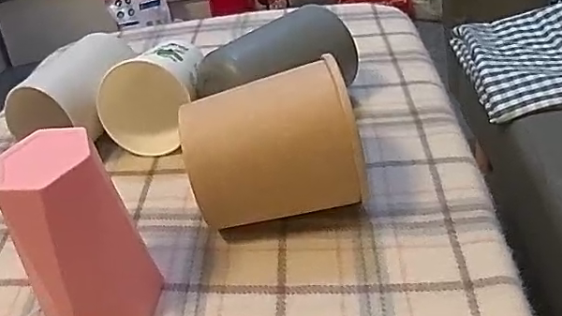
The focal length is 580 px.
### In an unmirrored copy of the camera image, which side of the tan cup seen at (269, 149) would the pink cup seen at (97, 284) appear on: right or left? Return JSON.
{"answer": "left"}

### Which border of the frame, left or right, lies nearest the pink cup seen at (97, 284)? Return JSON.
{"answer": "left"}

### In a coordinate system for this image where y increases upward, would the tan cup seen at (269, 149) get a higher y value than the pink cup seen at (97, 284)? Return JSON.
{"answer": "yes"}

